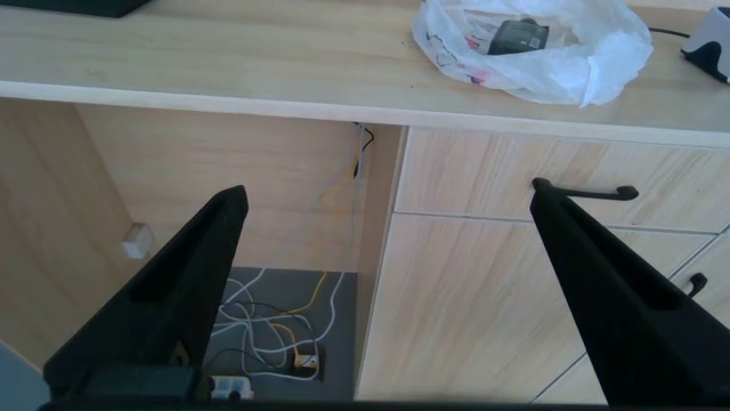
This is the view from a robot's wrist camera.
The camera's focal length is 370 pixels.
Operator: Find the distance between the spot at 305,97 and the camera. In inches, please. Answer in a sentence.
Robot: Along the camera's viewing axis, the spot at 305,97 is 15.7 inches out.
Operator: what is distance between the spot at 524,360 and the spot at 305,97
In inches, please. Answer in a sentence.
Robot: The spot at 305,97 lies at a distance from the spot at 524,360 of about 28.2 inches.
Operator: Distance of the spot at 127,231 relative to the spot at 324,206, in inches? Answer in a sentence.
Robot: The spot at 324,206 and the spot at 127,231 sit about 24.2 inches from each other.
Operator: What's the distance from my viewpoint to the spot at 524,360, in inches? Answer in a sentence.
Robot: From the lens, the spot at 524,360 is about 31.8 inches away.
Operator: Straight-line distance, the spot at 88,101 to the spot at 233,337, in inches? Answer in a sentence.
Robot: A string stretched from the spot at 88,101 to the spot at 233,337 would measure 37.2 inches.
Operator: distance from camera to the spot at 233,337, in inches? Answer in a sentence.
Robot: Relative to the camera, the spot at 233,337 sits at a depth of 46.4 inches.
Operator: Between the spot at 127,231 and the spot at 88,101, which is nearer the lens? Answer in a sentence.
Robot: Looking at the spot at 88,101 and the spot at 127,231, what sits nearer the lens is the spot at 88,101.
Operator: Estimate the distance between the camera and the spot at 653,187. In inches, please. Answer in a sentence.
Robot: From where the picture was taken, the spot at 653,187 is about 18.6 inches away.
